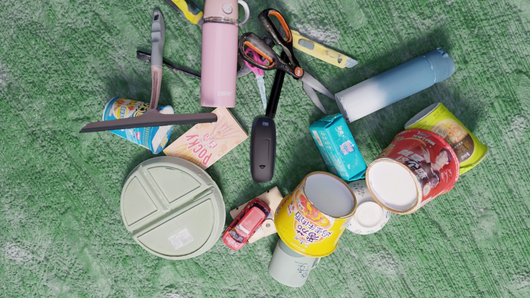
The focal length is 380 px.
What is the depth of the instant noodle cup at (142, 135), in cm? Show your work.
Edge pixels: (102, 119), (172, 131)
True size parallel to the image plane ~ 13.8 cm
Size in pixels = sqrt((172 - 102)**2 + (131 - 119)**2) = 71 px
Depth = focal length * true size / size in pixels = 380 * 13.8 / 71 = 73.9 cm
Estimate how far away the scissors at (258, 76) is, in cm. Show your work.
Edge pixels: (249, 47), (264, 109)
True size parallel to the image plane ~ 12.3 cm
Size in pixels = sqrt((264 - 249)**2 + (109 - 47)**2) = 64 px
Depth = focal length * true size / size in pixels = 380 * 12.3 / 64 = 73.0 cm
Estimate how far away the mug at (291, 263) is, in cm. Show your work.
Edge pixels: (275, 247), (316, 266)
True size parallel to the image plane ~ 9.2 cm
Size in pixels = sqrt((316 - 275)**2 + (266 - 247)**2) = 45 px
Depth = focal length * true size / size in pixels = 380 * 9.2 / 45 = 77.7 cm
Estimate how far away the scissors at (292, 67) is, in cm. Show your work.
Edge pixels: (261, 11), (326, 113)
True size parallel to the image plane ~ 22.8 cm
Size in pixels = sqrt((326 - 261)**2 + (113 - 11)**2) = 121 px
Depth = focal length * true size / size in pixels = 380 * 22.8 / 121 = 71.6 cm
